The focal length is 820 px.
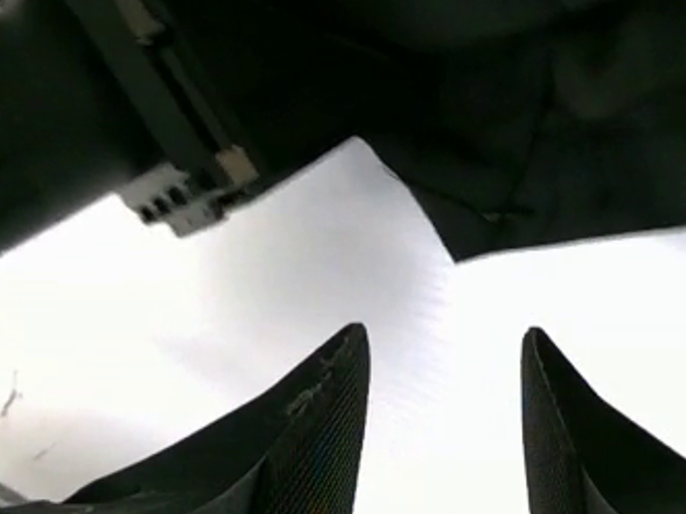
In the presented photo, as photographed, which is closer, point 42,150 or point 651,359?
point 42,150

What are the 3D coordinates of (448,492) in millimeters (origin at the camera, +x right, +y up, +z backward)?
(44, -97, -333)

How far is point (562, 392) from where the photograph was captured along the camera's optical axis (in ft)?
0.350

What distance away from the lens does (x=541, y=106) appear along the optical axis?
26.1cm

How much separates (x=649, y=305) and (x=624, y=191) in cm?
4.1

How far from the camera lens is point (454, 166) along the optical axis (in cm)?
28.0

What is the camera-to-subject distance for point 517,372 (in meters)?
0.299

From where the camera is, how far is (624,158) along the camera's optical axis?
0.246 m

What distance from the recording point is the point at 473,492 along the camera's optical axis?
0.326m

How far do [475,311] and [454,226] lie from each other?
36 millimetres

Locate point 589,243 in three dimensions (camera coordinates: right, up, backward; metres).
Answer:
(0.084, 0.005, -0.268)

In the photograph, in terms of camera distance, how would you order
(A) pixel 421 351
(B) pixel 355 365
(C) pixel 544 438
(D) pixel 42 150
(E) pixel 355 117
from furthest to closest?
(A) pixel 421 351
(E) pixel 355 117
(D) pixel 42 150
(B) pixel 355 365
(C) pixel 544 438

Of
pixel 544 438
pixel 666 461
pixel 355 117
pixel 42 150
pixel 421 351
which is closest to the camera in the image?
pixel 666 461

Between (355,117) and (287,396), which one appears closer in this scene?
(287,396)

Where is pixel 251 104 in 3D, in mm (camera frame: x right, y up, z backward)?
(-26, 45, -245)

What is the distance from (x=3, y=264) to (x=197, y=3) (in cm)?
27.6

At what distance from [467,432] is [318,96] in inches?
5.72

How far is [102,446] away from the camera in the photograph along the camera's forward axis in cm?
46.0

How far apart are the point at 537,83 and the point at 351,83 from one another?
61 millimetres

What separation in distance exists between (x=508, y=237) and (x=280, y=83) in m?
0.092

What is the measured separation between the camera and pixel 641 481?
76mm

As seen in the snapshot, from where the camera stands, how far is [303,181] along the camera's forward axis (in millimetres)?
332

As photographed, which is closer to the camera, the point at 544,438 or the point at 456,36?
the point at 544,438
